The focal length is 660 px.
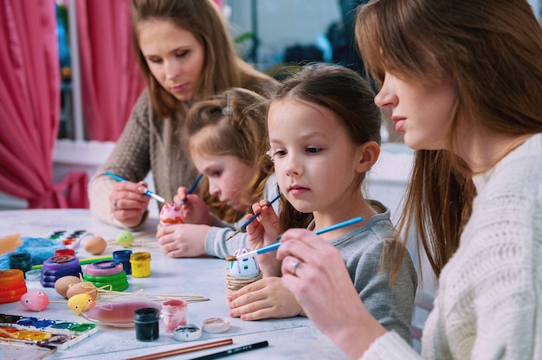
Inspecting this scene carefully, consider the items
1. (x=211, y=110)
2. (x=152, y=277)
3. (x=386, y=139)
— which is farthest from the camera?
(x=386, y=139)

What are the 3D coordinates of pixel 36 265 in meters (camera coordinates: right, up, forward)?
(-0.55, -0.20, 1.56)

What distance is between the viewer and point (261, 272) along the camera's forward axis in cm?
129

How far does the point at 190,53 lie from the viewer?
2.11m

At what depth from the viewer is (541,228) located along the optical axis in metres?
0.80

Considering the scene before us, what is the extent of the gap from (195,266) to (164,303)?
41 cm

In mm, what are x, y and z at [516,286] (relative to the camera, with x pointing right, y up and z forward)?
(288, -125, 779)

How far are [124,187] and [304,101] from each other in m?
0.86

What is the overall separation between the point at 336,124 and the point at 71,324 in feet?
2.02

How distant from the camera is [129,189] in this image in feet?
6.49

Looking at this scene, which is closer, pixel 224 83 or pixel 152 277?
pixel 152 277

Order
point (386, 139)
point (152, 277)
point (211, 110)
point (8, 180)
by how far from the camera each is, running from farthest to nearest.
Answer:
point (8, 180) → point (386, 139) → point (211, 110) → point (152, 277)

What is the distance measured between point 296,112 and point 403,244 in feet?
1.11

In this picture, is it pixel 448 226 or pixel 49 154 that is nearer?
pixel 448 226

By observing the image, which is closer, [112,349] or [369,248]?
[112,349]

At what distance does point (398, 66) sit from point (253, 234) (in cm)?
62

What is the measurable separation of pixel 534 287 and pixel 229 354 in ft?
1.48

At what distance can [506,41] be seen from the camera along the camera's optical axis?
90 cm

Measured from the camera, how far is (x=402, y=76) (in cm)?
94

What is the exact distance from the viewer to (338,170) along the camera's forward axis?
4.28 feet

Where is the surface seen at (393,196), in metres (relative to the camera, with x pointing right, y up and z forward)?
(0.36, -0.05, 1.94)

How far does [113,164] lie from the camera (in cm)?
233

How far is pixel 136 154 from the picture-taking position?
2.37 m
